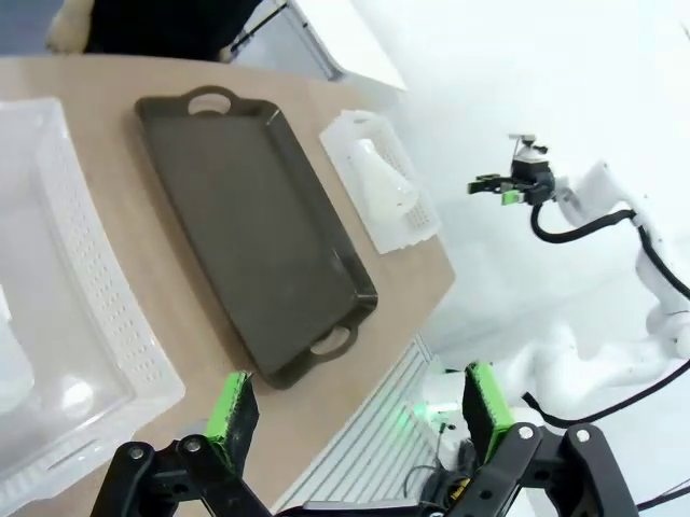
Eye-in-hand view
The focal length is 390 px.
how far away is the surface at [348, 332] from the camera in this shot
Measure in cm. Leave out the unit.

57.5

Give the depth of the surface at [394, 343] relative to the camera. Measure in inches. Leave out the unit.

26.7

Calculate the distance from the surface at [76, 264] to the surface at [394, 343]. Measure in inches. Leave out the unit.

20.6

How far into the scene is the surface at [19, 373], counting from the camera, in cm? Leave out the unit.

18.0

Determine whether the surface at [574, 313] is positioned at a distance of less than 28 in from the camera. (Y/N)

N

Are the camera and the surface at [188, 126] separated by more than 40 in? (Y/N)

N

